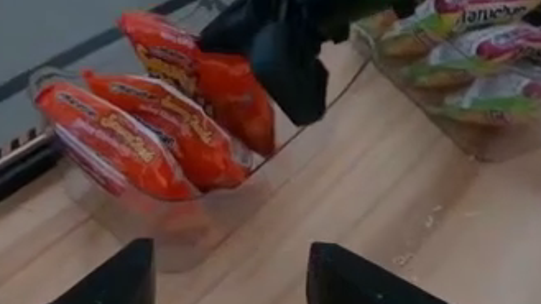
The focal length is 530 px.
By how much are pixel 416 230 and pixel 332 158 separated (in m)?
0.099

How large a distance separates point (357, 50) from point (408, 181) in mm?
195

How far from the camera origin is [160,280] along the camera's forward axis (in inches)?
15.48

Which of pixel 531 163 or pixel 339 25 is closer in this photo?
pixel 339 25

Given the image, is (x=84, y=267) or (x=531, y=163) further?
(x=531, y=163)

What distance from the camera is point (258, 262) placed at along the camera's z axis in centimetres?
41.9

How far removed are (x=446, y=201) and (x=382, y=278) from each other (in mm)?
430

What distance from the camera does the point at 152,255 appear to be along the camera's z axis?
9.8 centimetres

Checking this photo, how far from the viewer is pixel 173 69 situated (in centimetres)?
40.9

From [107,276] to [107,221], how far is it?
1.150 ft

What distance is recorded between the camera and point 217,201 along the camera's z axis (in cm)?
38.9

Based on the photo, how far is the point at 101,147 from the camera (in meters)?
0.352

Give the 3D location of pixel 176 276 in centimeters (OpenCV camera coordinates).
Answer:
(-7.2, 9.6, 39.8)

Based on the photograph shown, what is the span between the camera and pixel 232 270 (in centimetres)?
41.0

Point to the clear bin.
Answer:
[157,211]

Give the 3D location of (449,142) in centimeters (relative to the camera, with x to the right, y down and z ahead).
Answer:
(17.2, -0.9, 55.1)

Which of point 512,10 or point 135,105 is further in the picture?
point 512,10

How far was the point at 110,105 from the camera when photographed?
1.197 ft
